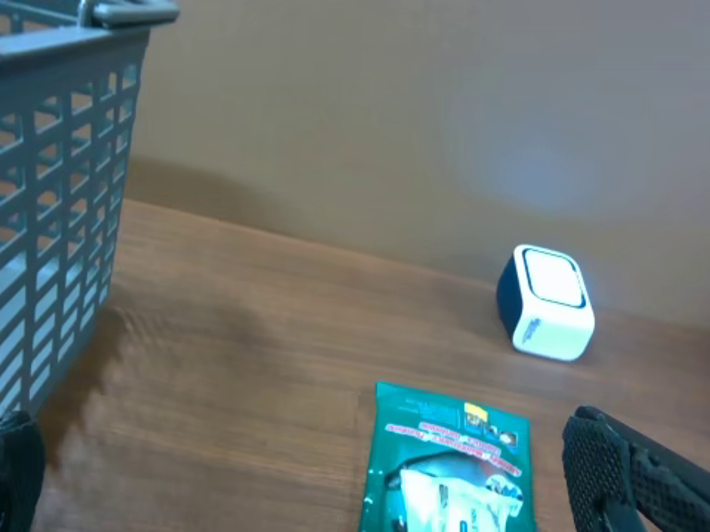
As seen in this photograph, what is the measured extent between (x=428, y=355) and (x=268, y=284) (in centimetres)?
20.1

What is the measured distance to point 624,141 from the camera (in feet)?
2.045

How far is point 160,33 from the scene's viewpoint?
1.800 feet

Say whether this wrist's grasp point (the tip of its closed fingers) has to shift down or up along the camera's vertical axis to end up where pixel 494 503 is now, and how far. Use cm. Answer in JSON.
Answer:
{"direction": "down", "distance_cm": 13.3}

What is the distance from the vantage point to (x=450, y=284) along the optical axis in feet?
2.242

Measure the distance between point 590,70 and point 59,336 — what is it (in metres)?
0.613

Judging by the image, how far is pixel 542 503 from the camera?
0.401m

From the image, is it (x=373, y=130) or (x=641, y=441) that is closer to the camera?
(x=641, y=441)

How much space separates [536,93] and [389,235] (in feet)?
0.827

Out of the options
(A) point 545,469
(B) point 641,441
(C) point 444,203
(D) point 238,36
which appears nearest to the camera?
(B) point 641,441

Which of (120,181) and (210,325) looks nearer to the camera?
(120,181)

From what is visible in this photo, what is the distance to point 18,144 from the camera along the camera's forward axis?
0.191 m

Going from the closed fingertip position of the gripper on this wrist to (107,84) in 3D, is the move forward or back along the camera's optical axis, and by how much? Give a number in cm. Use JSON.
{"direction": "forward", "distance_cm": 17.3}

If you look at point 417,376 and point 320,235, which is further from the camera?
point 320,235

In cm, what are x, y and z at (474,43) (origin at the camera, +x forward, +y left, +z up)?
(56.3, -13.6, 25.6)

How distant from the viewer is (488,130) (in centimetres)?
61.3

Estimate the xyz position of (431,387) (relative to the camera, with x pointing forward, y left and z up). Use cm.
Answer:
(48.7, -7.5, -12.2)

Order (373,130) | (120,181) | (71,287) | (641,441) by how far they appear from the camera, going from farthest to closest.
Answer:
(373,130) > (120,181) > (71,287) > (641,441)

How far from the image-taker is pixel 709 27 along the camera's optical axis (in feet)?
1.842

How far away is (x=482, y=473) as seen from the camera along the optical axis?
15.10 inches

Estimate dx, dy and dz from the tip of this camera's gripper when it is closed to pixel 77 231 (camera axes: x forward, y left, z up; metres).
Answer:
(0.193, 0.166, 0.056)

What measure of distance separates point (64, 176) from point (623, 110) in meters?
0.615

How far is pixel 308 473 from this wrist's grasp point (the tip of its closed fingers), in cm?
29.6

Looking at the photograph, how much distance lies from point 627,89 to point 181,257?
0.568 metres

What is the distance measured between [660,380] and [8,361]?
68.0 cm

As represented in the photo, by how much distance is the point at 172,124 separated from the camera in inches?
23.70

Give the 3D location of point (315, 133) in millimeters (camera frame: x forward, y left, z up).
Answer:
(611, 51, 169)
